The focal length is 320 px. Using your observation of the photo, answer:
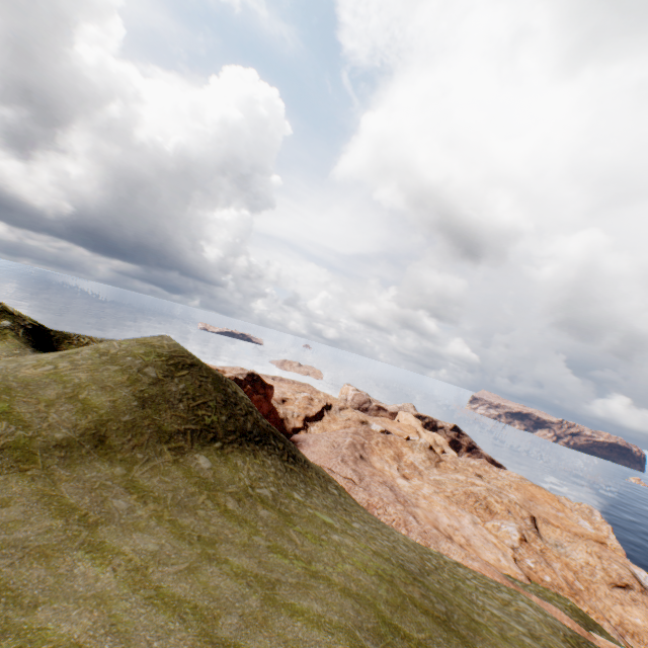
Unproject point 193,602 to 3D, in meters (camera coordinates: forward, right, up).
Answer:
(9.23, -3.71, -7.95)

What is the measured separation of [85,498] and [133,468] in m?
2.87

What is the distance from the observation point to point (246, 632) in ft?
28.4

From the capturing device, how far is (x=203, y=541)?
42.0 ft

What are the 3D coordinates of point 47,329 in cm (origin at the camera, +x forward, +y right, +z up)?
(3722, -3181, -64)

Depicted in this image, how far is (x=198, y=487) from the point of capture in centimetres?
1653

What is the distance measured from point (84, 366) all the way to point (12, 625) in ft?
55.3

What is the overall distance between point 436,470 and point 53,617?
53.5m

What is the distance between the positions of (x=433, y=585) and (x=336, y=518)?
21.3 feet

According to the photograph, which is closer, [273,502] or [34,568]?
[34,568]

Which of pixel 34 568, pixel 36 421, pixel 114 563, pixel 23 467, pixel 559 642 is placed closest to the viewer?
pixel 34 568

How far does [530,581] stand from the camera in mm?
28375

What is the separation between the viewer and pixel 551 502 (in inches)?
1919

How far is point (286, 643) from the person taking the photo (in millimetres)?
8555

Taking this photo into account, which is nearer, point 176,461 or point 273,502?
point 176,461

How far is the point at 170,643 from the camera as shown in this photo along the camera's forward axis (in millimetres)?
7344

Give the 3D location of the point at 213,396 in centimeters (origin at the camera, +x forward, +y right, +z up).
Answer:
(2405, -823, -537)

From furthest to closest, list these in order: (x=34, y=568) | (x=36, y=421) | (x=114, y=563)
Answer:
(x=36, y=421), (x=114, y=563), (x=34, y=568)

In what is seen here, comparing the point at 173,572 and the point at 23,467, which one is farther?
the point at 23,467

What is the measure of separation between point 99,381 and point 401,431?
67.9m

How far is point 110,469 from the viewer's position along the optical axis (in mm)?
14992

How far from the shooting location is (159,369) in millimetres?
22719

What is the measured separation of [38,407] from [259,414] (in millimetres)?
15192
